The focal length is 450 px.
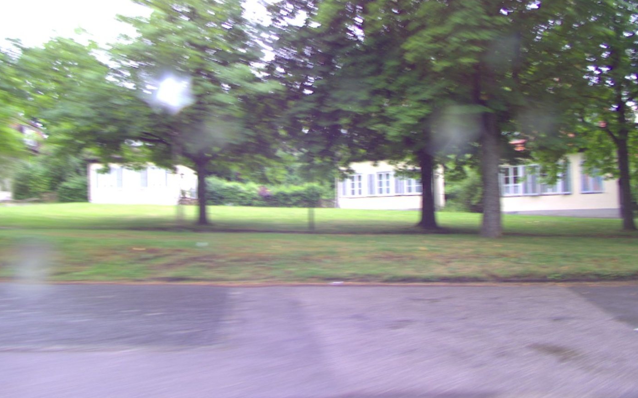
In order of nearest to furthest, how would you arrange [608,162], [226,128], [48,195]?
[226,128]
[608,162]
[48,195]

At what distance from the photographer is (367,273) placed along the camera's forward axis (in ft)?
33.5

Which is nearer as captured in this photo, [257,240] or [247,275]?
[247,275]

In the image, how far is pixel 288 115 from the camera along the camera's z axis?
16625 millimetres

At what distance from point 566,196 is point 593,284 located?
21.7 metres

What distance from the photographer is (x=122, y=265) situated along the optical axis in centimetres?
978

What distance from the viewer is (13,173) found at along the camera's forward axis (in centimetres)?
3555

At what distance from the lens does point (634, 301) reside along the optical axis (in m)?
8.22

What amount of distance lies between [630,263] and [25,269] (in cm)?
1395

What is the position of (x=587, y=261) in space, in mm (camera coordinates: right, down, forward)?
(6251, 1430, 11381)

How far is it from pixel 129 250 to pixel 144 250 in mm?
374

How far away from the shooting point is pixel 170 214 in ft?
70.8

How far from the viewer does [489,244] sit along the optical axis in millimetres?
12159

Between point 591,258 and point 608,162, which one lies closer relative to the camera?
point 591,258

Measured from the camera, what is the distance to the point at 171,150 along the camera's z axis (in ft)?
62.8

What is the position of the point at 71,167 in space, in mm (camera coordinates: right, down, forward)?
(-22676, -2844, 39491)

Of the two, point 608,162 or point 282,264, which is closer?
point 282,264

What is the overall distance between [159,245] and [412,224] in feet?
40.3

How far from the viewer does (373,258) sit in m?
10.8

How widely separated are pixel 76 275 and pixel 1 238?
2.70m

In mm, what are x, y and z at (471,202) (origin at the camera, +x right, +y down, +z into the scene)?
(10657, 274, 33514)

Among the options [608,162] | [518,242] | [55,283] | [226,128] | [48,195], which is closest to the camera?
[55,283]

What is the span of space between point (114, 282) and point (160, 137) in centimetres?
922
